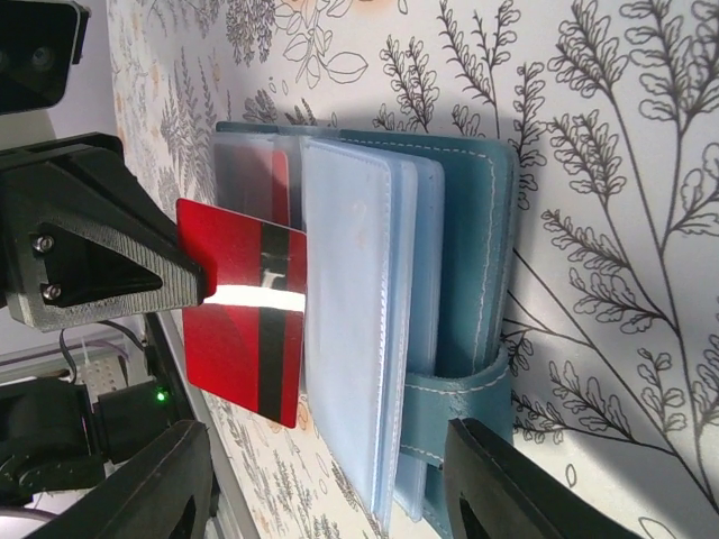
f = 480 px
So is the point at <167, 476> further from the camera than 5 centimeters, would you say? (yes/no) Yes
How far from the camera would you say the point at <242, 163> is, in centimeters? Approximately 17.8 centimeters
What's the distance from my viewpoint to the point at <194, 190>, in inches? Approximately 11.2 inches
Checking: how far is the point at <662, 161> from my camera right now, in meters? Approximately 0.075 meters
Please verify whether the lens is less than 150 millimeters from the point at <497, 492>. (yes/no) Yes
